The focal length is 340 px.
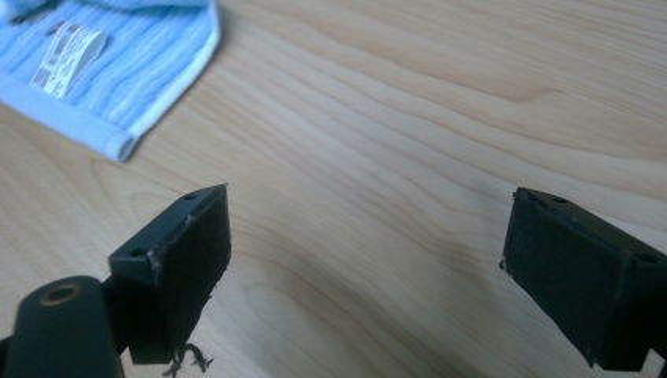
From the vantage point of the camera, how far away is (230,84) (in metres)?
0.160

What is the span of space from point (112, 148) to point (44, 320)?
11.9 centimetres

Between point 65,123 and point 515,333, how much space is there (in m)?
0.210

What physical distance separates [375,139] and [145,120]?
10.6 centimetres

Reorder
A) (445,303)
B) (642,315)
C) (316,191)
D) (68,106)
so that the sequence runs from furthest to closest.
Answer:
1. (68,106)
2. (316,191)
3. (445,303)
4. (642,315)

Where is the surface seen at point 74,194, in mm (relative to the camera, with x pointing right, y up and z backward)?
(-113, -2, -149)

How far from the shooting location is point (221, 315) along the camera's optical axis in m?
0.120

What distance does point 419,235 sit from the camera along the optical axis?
0.399ft

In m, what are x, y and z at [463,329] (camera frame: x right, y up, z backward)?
(0.042, -0.045, -0.108)

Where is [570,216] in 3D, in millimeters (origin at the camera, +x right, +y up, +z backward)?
(52, -6, -74)

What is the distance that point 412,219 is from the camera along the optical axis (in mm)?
124

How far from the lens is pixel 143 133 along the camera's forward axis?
0.511ft

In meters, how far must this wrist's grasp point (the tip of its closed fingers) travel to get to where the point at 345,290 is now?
0.028

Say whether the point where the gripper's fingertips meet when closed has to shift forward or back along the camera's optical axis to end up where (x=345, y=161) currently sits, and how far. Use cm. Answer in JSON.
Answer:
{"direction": "forward", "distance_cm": 2.4}

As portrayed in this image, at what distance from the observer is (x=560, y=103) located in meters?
0.133

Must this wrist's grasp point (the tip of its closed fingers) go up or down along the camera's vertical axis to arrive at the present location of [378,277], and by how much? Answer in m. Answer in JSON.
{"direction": "down", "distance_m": 0.022}

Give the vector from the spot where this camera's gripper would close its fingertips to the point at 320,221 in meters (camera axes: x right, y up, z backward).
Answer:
(-0.014, -0.004, -0.017)

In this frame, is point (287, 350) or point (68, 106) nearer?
point (287, 350)

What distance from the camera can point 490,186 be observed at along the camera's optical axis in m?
0.125

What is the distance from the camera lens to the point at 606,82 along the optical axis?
0.440 feet

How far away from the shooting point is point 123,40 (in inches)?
7.20

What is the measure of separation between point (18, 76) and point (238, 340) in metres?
0.190

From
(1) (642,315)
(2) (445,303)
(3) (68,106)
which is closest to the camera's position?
(1) (642,315)

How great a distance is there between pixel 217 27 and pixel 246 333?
143mm

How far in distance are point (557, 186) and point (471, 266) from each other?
0.044m

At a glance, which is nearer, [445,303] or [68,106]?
[445,303]

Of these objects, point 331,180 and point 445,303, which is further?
point 331,180
